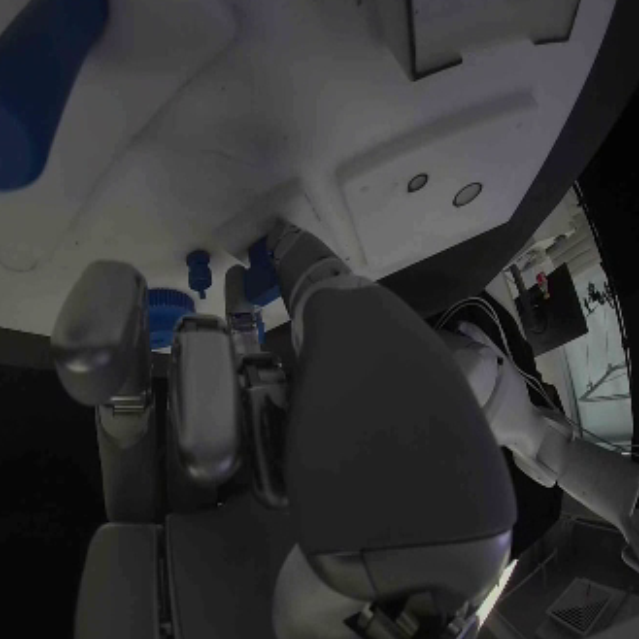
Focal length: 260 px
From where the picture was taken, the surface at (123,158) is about 0.070 meters away.
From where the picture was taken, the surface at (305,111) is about 0.086 meters away.
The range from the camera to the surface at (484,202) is 0.172 meters.
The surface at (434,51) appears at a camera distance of 0.055 meters.
